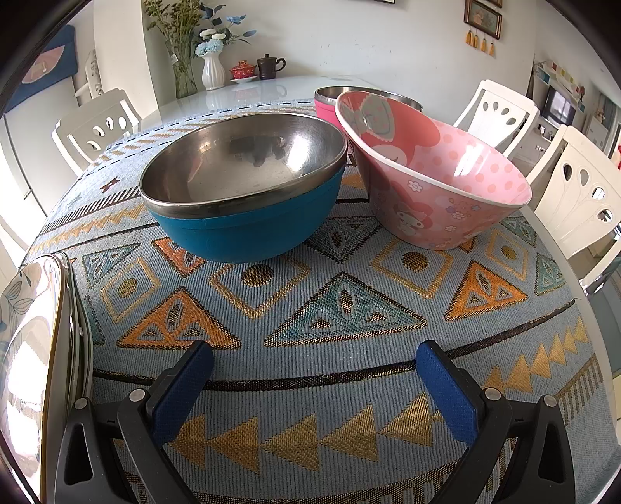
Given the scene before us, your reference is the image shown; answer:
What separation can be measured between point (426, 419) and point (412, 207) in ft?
0.355

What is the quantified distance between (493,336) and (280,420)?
129 mm

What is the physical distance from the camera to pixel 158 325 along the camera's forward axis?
119 mm

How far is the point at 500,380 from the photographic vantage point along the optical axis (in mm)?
95

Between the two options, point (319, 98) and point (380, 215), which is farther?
point (319, 98)

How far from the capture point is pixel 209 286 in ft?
0.445

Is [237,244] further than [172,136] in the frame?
No

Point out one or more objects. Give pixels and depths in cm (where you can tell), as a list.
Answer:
- vase (214, 73)
- dark mug (267, 65)
- tilted pink cartoon bowl (447, 201): 9.7 cm
- red teacup (243, 71)
- magenta steel bowl (325, 107)

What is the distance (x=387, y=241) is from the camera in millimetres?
156

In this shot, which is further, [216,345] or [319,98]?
[319,98]

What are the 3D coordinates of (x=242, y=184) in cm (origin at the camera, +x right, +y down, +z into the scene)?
(-4.8, -6.1, 15.3)

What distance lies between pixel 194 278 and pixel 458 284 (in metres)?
0.169

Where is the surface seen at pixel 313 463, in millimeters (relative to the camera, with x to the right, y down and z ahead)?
(0, 82, 80)

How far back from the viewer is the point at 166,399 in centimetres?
6.2

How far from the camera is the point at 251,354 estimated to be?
0.112m

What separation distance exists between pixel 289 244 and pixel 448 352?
4.08 inches

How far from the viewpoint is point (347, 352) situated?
11.3 cm

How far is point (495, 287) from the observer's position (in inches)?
5.23
